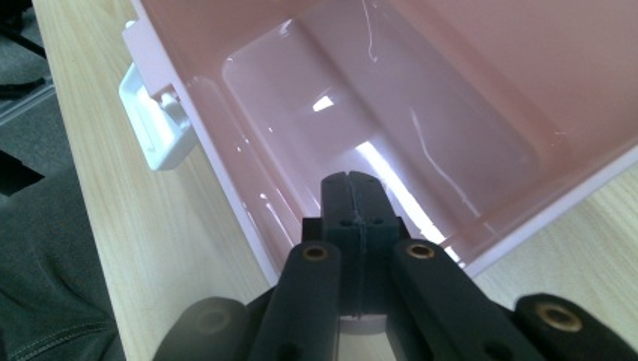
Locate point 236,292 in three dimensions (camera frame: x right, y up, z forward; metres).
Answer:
(-0.052, -0.072, 0.208)

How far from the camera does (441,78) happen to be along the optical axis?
0.751ft

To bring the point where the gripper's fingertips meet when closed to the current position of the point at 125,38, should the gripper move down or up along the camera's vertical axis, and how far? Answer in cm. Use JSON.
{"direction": "up", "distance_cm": 5.6}

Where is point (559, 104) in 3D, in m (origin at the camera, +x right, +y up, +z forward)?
(0.150, 0.047, 0.202)

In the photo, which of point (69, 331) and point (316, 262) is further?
point (69, 331)

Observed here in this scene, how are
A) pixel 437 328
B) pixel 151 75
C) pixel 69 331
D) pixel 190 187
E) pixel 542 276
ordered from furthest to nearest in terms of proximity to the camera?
pixel 69 331
pixel 190 187
pixel 542 276
pixel 151 75
pixel 437 328

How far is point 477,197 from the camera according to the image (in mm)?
202

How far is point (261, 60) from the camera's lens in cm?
25.5

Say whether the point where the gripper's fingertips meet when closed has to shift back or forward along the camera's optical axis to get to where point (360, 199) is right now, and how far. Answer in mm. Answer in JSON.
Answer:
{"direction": "back", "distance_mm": 17}

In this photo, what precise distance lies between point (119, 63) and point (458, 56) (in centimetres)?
27.8

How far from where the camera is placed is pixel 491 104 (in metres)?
0.218

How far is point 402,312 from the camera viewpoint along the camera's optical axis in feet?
0.233

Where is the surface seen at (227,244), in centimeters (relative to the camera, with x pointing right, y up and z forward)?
(-6.1, -4.3, 21.9)

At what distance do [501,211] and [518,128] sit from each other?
0.188 feet

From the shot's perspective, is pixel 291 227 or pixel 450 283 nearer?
pixel 450 283

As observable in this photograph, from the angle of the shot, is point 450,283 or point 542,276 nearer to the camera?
point 450,283

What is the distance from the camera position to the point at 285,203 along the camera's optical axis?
220 mm

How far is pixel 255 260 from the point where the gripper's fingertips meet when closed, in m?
0.121

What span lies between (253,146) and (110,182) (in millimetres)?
117

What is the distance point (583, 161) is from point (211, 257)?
0.788 ft

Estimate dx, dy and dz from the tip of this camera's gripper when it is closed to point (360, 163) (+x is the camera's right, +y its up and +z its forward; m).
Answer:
(0.019, 0.018, 0.107)

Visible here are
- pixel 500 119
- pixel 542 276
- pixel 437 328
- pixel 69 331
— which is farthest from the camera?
pixel 69 331

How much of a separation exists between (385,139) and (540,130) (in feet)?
0.320

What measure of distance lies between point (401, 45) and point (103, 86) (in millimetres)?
250

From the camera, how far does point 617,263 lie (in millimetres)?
181

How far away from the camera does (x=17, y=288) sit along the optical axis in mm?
309

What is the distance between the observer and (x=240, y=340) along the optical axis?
52 mm
